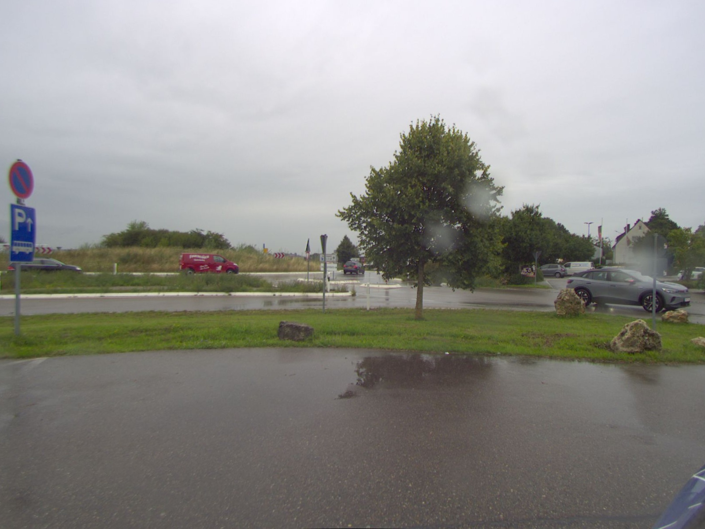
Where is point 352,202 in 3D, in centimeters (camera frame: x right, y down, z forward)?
(0, -175, 1288)

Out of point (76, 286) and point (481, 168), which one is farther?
point (76, 286)

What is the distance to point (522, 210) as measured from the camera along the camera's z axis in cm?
3597

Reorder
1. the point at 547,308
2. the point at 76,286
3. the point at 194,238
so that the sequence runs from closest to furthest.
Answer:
the point at 547,308 < the point at 76,286 < the point at 194,238

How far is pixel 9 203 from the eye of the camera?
6.80 m

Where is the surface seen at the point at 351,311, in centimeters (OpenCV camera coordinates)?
(-3, 180, 1745)

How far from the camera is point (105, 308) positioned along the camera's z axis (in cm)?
1895

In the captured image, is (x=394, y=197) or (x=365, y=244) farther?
(x=365, y=244)

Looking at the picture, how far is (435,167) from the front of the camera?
1136cm

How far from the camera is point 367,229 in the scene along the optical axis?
42.8 ft

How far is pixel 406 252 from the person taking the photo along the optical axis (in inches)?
498

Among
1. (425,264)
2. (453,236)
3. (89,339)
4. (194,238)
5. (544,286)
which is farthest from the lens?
(194,238)

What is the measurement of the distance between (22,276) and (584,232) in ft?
219

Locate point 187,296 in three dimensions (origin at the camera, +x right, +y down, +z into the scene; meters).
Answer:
(-8.79, 1.61, 23.36)

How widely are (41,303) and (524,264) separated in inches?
1289

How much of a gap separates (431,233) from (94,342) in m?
8.24

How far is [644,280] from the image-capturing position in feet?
56.1

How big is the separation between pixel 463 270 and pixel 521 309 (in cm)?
406

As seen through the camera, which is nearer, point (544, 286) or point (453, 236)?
point (453, 236)

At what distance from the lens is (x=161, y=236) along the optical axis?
54.8 metres

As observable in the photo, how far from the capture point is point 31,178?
7.40m

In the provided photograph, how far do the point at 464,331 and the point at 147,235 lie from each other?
5385cm

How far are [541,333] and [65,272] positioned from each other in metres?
30.7
